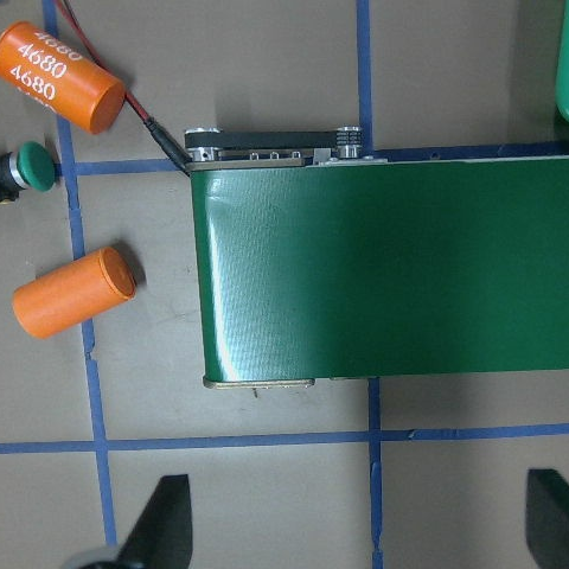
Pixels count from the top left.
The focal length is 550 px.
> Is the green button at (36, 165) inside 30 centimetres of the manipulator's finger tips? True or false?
False.
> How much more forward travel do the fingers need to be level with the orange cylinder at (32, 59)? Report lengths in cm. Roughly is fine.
25
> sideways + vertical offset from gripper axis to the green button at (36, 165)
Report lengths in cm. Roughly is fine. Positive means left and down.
[22, -12]
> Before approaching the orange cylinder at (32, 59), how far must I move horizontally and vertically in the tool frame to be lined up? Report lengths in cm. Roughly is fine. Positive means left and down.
[21, -19]
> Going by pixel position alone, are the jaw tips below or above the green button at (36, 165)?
Below.
